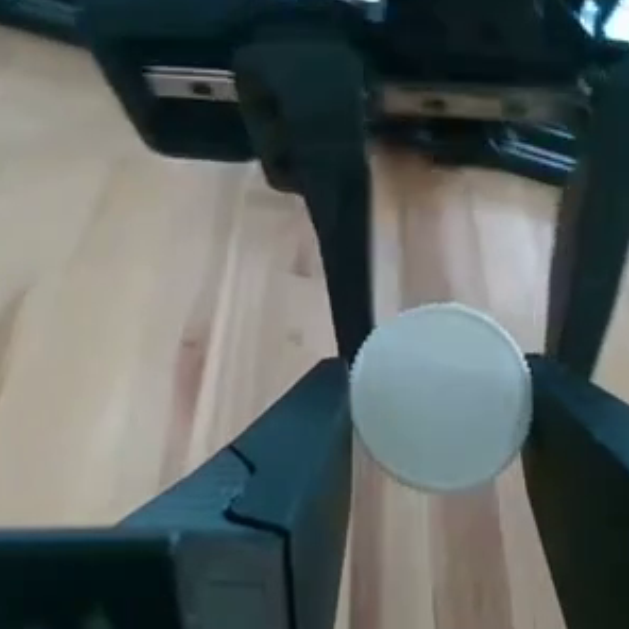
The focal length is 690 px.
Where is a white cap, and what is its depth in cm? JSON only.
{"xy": [440, 389], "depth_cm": 9.6}
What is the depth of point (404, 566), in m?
0.35
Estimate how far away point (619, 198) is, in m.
0.17
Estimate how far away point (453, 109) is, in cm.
17.2
